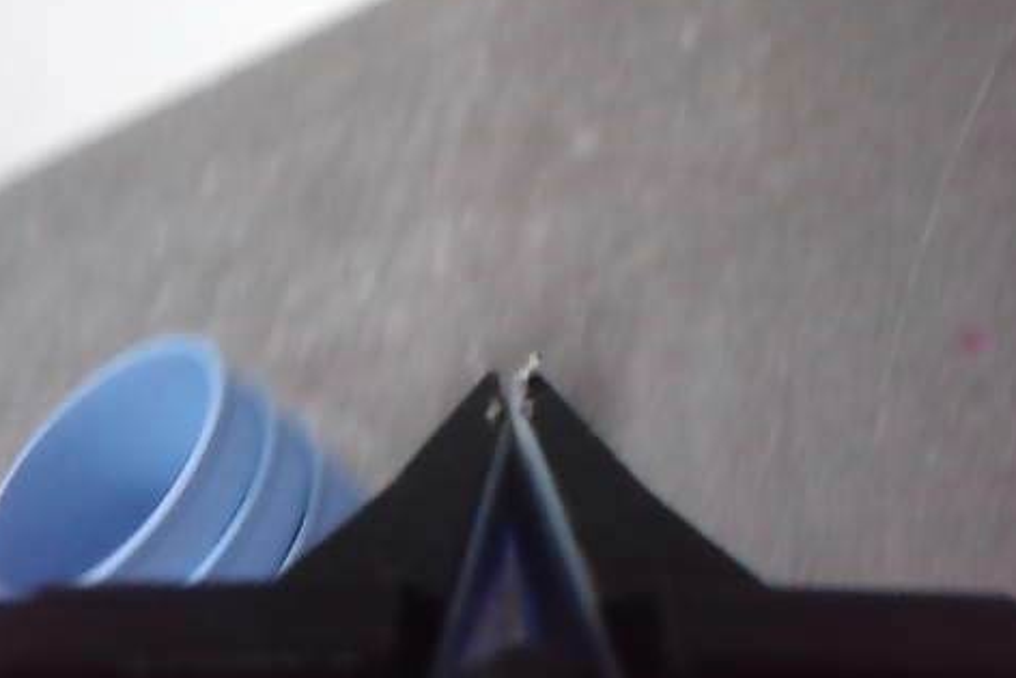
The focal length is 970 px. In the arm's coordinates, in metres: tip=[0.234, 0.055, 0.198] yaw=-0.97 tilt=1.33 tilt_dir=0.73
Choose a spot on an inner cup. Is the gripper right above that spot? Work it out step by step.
Inner cup: pixel (87, 491)
Spot straight below the gripper: below the image
Error right in the image ≈ -0.173 m
Error up in the image ≈ 0.086 m
Image right, in the arm's axes = (cos(yaw), sin(yaw)) = (cos(-0.97), sin(-0.97)) = (0.565, -0.825)
Image up, in the arm's axes = (-sin(yaw), cos(yaw)) = (0.825, 0.565)
Move = error right * image right + error up * image up = -0.173 * (0.565, -0.825) + 0.086 * (0.825, 0.565) = (-0.027, 0.191) m
Goal = tip + move = (0.234, 0.055) + (-0.027, 0.191) = (0.207, 0.246) m
Distance to move = sqrt((-0.027)^2 + 0.191^2) = 0.193 m
Lined up (within 0.02 m)? 0.193 >= 0.02, so no
